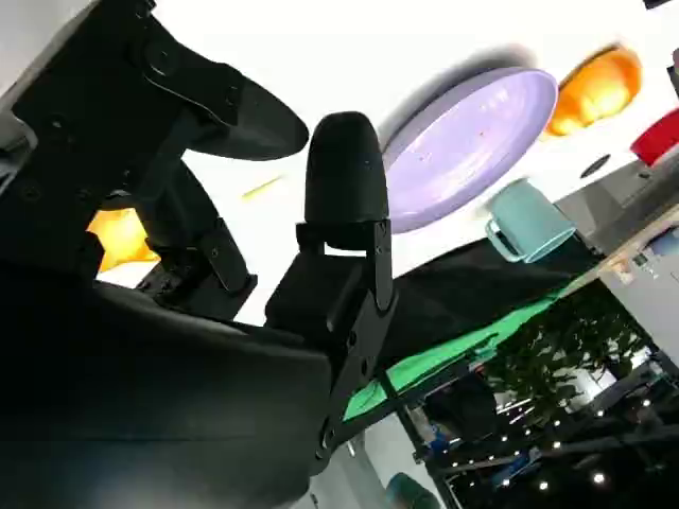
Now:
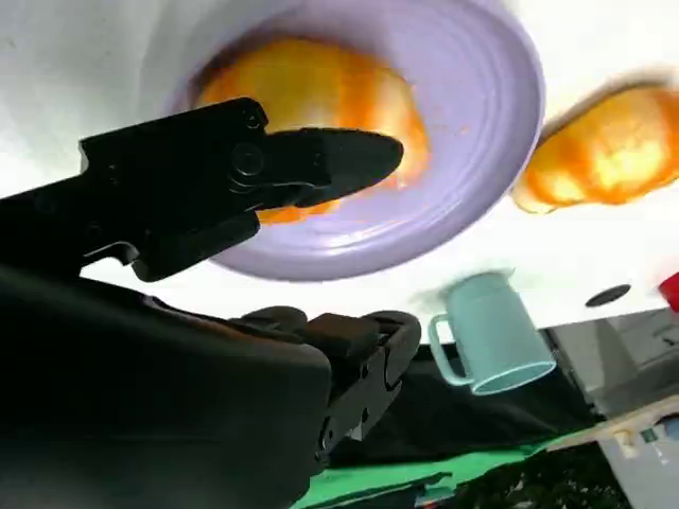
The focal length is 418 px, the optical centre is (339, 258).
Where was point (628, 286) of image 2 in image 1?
[608, 155]
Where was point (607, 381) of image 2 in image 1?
[598, 225]
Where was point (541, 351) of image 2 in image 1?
[563, 222]
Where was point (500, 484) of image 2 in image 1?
[523, 339]
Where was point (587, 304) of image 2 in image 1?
[581, 176]
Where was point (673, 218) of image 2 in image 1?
[633, 104]
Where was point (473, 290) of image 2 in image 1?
[508, 196]
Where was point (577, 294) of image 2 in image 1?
[573, 172]
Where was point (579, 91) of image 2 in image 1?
[568, 67]
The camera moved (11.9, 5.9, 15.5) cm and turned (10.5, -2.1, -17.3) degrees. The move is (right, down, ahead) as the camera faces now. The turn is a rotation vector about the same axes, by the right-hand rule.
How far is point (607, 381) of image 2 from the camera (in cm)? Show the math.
In image 1: (598, 225)
Lens distortion: small
With the camera's turn undone = (598, 225) rotated by (-10.5, 2.1, 17.3) degrees = (611, 385)
Parallax in x = 611 - 607 = 4 px, too small to triangulate
Depth by eye ≈ 185.7 cm
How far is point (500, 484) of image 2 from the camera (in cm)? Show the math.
In image 1: (523, 339)
Lens distortion: small
With the camera's turn undone = (523, 339) rotated by (-10.5, 2.1, 17.3) degrees = (507, 483)
Parallax in x = 507 - 500 = 7 px, too small to triangulate
Depth by eye ≈ 343.5 cm
